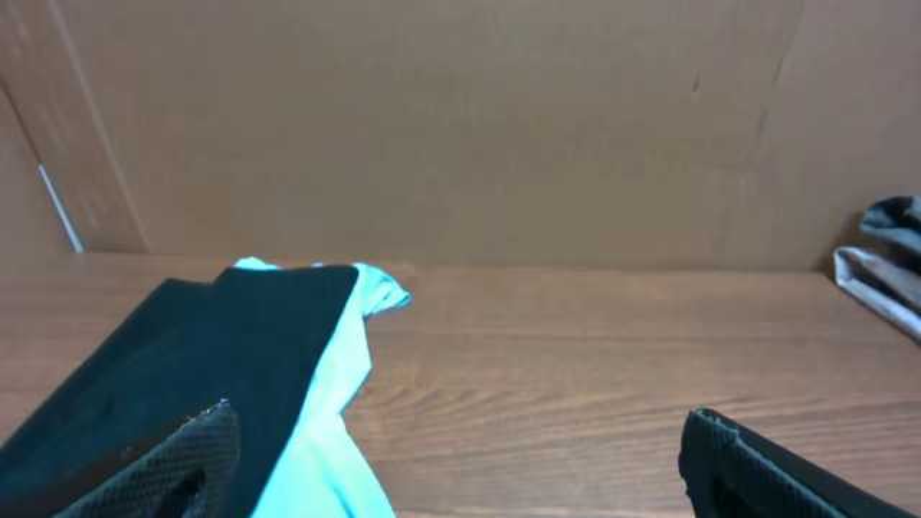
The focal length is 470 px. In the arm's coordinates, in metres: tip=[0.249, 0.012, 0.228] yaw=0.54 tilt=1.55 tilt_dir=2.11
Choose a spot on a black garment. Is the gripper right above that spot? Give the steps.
Black garment: pixel (222, 340)
Where the gripper would land: below the image
Gap right in the image ≈ -0.226 m
Gap up in the image ≈ 0.298 m
Image right, in the arm's axes = (cos(yaw), sin(yaw)) = (cos(0.54), sin(0.54)) = (0.858, 0.514)
Image up, in the arm's axes = (-sin(yaw), cos(yaw)) = (-0.514, 0.858)
Move = gap right · image right + gap up · image up = -0.226 · (0.858, 0.514) + 0.298 · (-0.514, 0.858) = (-0.347, 0.140) m
Goal = tip + move = (0.249, 0.012) + (-0.347, 0.140) = (-0.098, 0.152) m
Distance to move = √((-0.347)² + 0.140²) = 0.374 m
Lined up (within 0.02 m)? 0.374 ≥ 0.02, so no
